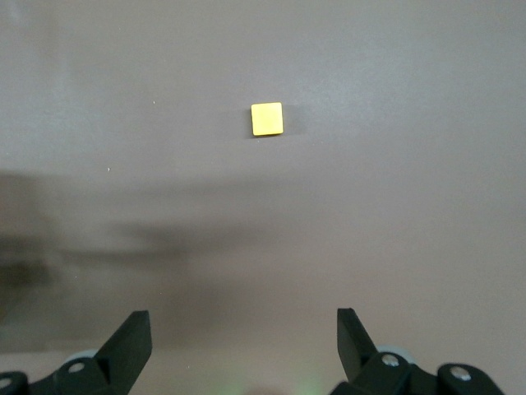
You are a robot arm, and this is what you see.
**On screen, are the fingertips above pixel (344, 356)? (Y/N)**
Y

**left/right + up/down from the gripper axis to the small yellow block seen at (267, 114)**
right: 1.8 cm; up: 15.6 cm

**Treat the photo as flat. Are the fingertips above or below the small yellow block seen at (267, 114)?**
below

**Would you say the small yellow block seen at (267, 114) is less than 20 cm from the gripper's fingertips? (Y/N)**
N

